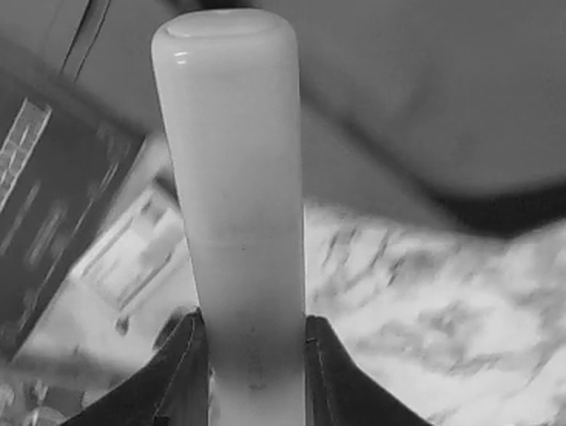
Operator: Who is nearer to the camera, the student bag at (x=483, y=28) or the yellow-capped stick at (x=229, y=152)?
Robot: The closer one is the yellow-capped stick.
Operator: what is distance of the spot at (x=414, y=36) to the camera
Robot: The spot at (x=414, y=36) sits about 20.9 centimeters away.
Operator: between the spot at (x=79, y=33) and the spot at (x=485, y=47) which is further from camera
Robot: The spot at (x=79, y=33) is further away.
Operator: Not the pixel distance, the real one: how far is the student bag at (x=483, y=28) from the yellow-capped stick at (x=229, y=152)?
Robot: It's about 12.4 centimeters.
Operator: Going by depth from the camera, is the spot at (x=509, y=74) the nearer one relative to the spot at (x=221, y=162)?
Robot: No
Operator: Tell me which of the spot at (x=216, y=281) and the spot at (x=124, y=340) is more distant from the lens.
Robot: The farther one is the spot at (x=124, y=340).
